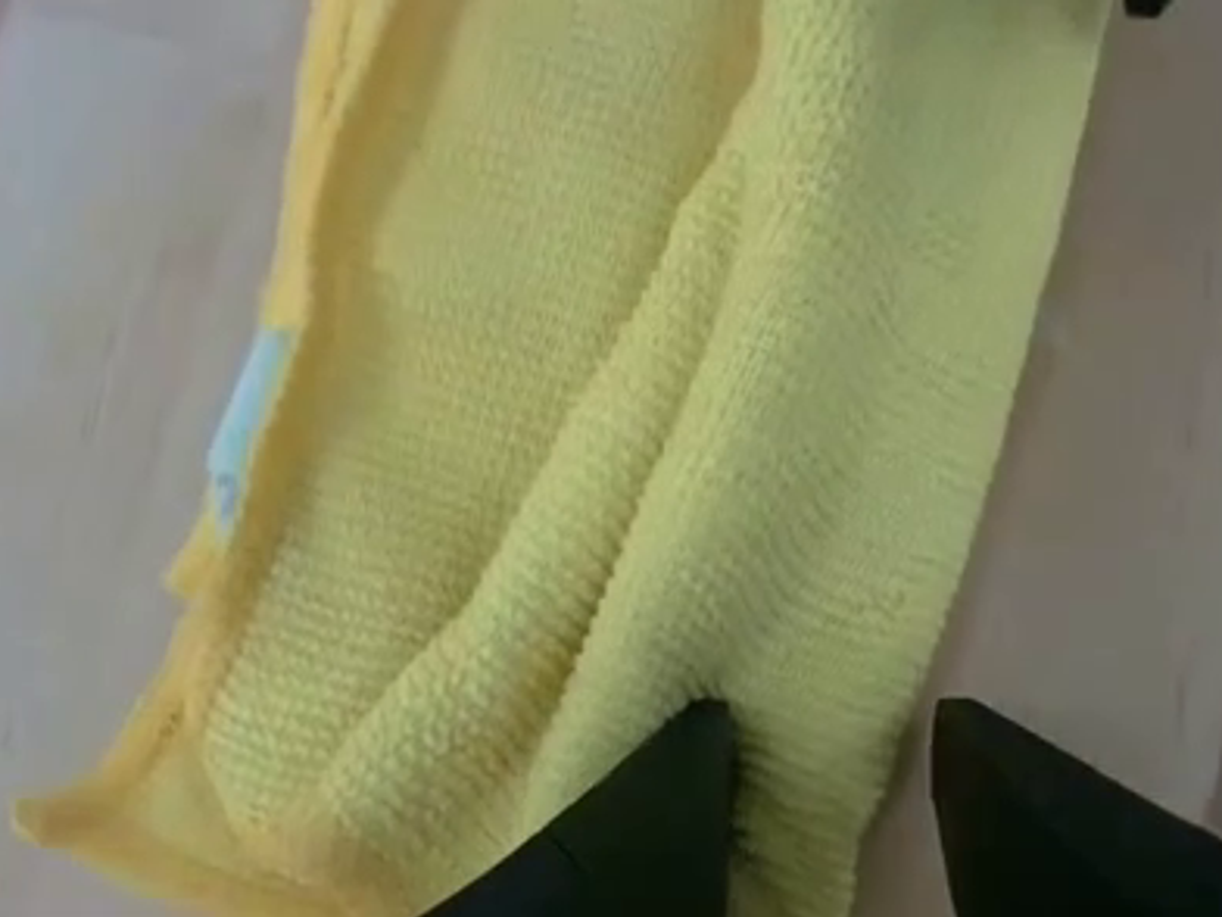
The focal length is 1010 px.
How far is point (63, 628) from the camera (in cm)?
12.7
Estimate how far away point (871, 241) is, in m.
0.11
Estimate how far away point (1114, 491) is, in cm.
11.0
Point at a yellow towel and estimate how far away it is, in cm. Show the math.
Pixel: (674, 216)
Edge pixels: (265, 315), (958, 570)
Apparent span = sqrt((958 - 265)**2 + (570 - 315)**2) = 738 px
Physical span ~ 8.8 cm
Depth = focal length * physical span / apparent span = 1010 * 8.8 / 738 = 12.0 cm
